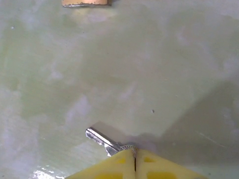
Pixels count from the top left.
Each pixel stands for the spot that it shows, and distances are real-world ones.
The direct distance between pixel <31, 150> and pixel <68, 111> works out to 30 mm.
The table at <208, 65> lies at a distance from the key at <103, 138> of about 70 mm.
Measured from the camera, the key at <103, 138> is 105 mm away.
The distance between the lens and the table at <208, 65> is 100 mm.
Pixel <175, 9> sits 110 mm from the camera.
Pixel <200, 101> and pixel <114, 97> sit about 46 mm from each other.
